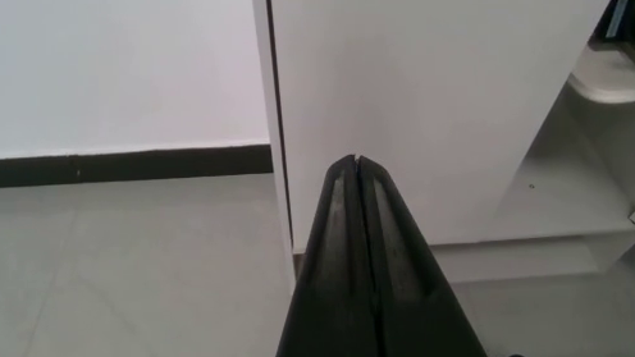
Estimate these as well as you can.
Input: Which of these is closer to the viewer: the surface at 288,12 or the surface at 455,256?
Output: the surface at 288,12
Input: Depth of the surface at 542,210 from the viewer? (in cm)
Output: 45.9 cm
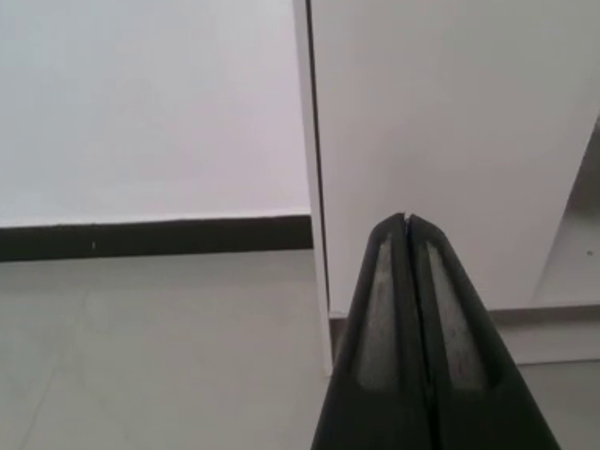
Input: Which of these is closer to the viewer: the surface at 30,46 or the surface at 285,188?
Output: the surface at 30,46
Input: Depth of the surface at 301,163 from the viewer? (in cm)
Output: 63.7 cm
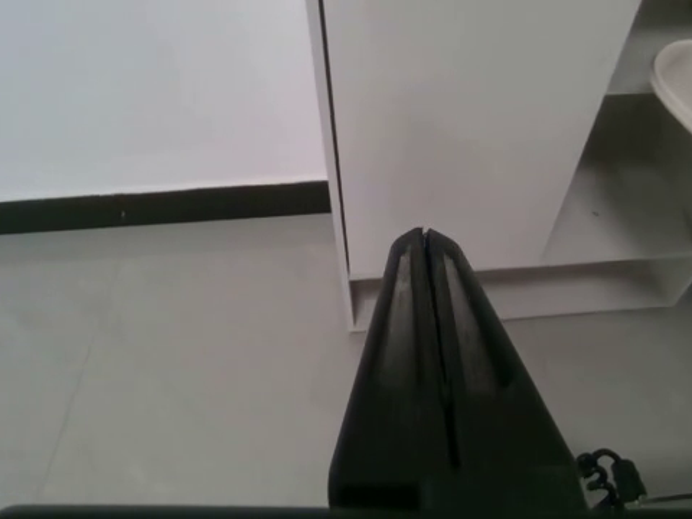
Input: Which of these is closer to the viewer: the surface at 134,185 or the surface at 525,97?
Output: the surface at 525,97
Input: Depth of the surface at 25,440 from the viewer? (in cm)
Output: 53.1 cm
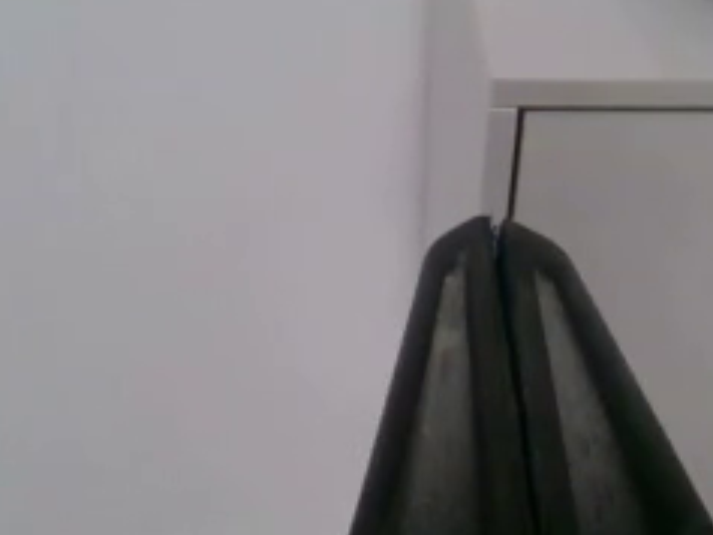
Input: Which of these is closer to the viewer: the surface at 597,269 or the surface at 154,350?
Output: the surface at 597,269
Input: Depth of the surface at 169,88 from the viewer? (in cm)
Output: 50.9 cm
